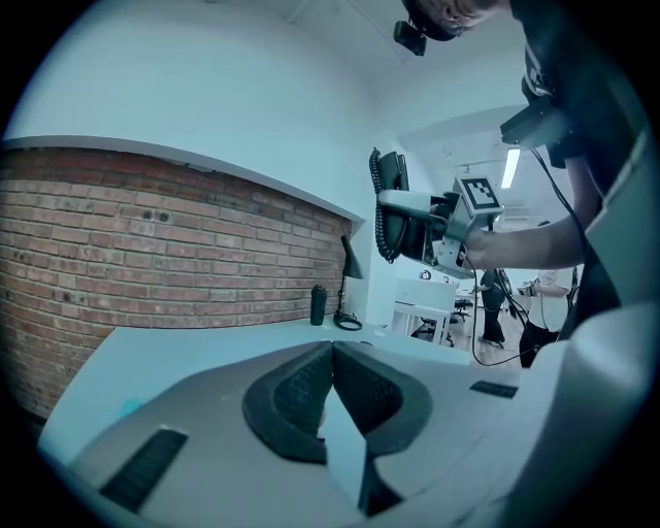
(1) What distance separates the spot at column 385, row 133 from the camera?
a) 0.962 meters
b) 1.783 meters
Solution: a) 0.962 meters
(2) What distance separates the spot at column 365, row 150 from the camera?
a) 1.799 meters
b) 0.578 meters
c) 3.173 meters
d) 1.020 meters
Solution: d) 1.020 meters
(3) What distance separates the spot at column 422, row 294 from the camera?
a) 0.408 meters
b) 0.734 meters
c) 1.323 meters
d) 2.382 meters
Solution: c) 1.323 meters
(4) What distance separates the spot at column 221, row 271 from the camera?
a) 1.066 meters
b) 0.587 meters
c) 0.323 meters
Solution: b) 0.587 meters
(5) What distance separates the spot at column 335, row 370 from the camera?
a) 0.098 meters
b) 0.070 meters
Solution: a) 0.098 meters
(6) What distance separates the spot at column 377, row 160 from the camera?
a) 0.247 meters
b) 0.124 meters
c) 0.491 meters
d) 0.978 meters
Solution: a) 0.247 meters
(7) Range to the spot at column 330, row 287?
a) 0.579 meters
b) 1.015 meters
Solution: b) 1.015 meters
